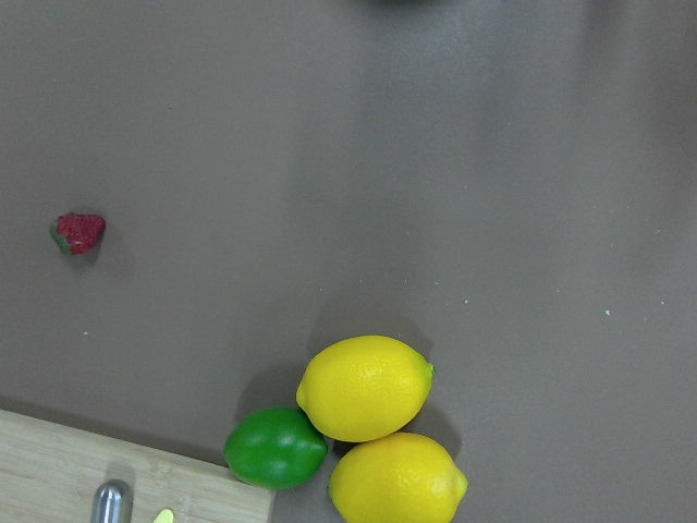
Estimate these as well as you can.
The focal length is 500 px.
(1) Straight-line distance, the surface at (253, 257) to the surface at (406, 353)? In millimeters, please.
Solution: 139
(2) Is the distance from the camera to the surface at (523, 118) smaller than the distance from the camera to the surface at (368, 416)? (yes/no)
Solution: No
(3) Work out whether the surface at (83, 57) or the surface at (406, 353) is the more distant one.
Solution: surface at (83, 57)
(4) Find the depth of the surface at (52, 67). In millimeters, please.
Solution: 405
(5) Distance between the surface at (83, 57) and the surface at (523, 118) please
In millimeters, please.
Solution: 346
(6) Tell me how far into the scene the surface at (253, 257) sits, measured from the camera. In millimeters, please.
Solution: 384
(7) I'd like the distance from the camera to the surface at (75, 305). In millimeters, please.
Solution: 401
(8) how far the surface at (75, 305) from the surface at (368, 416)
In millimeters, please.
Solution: 253
